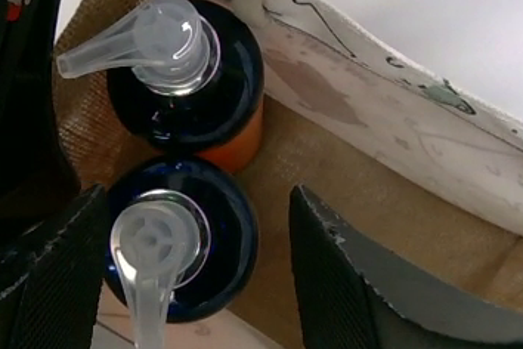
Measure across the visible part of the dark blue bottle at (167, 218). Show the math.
Physical span ≈ 5.0 cm
Opposite edges: (144, 165), (209, 314)
Span in pixels = √((209 − 144)² + (314 − 165)²) = 163 px
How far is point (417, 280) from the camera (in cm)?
9.0
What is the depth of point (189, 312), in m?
0.178
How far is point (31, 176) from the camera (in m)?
0.189
